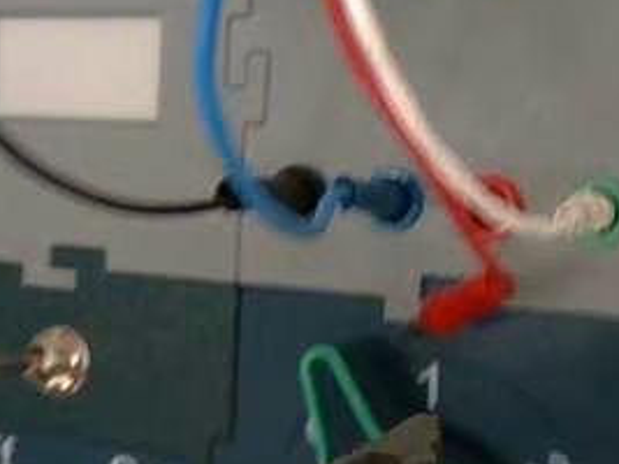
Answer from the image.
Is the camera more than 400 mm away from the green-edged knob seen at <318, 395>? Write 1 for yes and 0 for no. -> 0
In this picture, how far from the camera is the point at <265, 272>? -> 235 mm.
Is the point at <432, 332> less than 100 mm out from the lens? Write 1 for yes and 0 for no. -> 0
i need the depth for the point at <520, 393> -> 207 mm.
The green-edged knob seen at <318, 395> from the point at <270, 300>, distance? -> 34 mm.
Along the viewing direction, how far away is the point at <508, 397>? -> 208 mm.
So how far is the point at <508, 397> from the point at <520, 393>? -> 3 mm.
